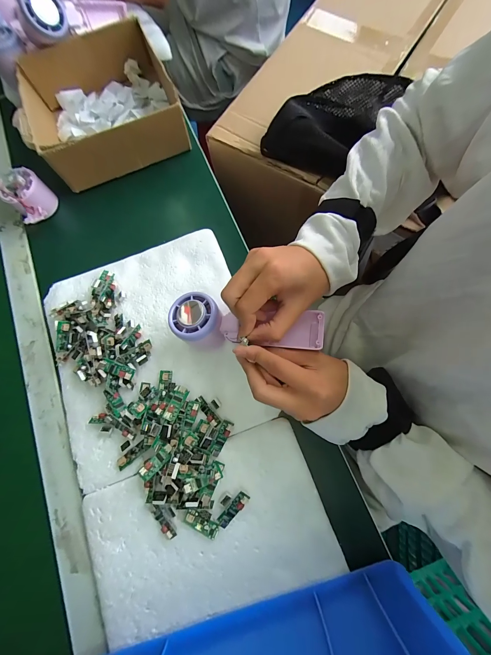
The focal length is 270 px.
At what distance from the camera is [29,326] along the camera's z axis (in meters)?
0.373

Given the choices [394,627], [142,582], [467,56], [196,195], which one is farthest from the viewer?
[196,195]

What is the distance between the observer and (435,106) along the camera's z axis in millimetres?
252

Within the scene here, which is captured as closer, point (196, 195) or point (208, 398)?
point (208, 398)

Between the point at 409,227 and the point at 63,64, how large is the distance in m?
0.590

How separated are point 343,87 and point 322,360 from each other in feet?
1.311

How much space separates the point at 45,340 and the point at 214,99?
0.764 m

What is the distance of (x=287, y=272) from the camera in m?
0.240

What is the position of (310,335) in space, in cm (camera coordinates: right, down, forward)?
(6.8, 0.8, 28.3)

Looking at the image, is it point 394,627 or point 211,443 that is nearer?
point 394,627

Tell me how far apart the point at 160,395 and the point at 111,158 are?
0.343m

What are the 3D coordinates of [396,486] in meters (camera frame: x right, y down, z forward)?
(0.146, 0.154, 0.263)

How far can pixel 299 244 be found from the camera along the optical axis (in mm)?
278

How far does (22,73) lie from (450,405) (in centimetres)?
71.4

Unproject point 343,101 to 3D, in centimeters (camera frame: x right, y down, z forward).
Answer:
(14.1, -32.7, 39.2)

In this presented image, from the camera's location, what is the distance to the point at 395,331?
0.324 metres

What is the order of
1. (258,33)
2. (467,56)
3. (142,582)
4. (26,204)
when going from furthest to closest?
(258,33), (26,204), (142,582), (467,56)

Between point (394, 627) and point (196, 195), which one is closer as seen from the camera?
point (394, 627)

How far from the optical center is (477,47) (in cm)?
23.0

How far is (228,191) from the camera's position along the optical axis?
49.2 centimetres

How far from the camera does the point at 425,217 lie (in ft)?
1.209

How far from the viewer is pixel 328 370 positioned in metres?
0.270

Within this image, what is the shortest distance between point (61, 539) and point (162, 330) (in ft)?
0.853
